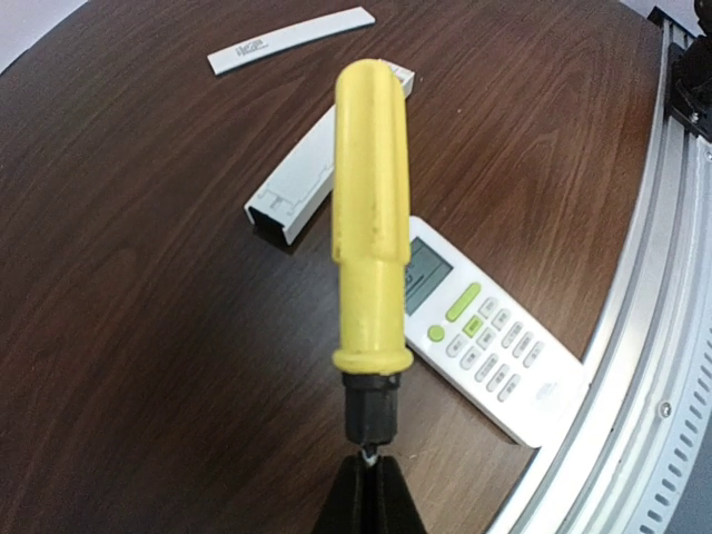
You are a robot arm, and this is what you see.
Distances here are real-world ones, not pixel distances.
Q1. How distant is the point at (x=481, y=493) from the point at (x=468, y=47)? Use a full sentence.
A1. Going straight from the point at (x=468, y=47) to the point at (x=481, y=493) covers 13.5 in.

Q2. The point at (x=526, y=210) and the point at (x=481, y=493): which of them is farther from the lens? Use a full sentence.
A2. Of the point at (x=526, y=210) and the point at (x=481, y=493), the camera is farther from the point at (x=526, y=210).

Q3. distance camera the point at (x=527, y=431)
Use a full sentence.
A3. From the viewpoint of this photo, the point at (x=527, y=431) is 6.6 in away.

